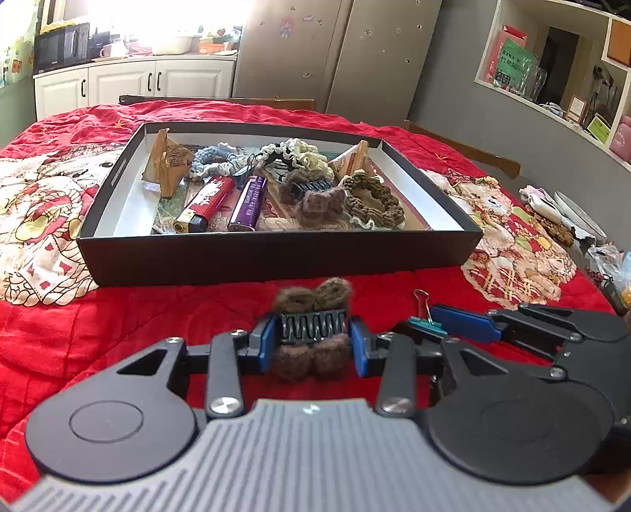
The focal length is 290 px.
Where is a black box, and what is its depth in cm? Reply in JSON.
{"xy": [121, 255], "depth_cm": 14.6}
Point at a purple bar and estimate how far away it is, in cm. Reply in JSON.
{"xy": [246, 214], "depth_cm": 21.8}
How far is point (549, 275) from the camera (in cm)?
29.5
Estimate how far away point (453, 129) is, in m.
1.205
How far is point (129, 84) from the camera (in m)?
1.235
